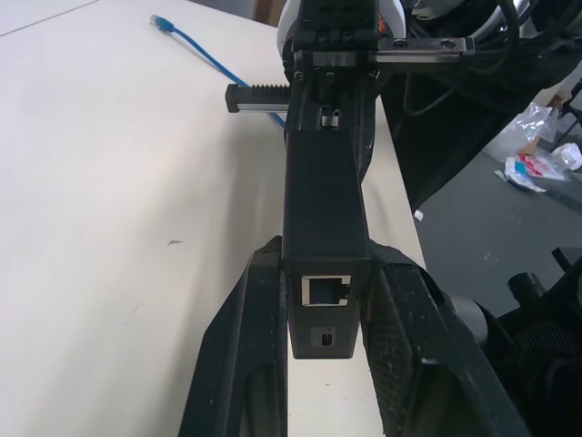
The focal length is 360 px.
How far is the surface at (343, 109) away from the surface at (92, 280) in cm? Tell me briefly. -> Somewhere around 14.4 centimeters.
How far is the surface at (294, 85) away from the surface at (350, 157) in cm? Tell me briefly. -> Somewhere around 7.5 centimeters.
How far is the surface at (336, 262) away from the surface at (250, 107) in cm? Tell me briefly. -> Somewhere around 12.8 centimeters.
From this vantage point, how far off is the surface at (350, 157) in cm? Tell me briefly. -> Maybe 9.7 centimeters.
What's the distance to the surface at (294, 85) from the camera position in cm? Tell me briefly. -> Looks like 15.7 centimeters.
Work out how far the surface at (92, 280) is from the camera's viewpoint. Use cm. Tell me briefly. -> Estimated at 17.5 centimeters.
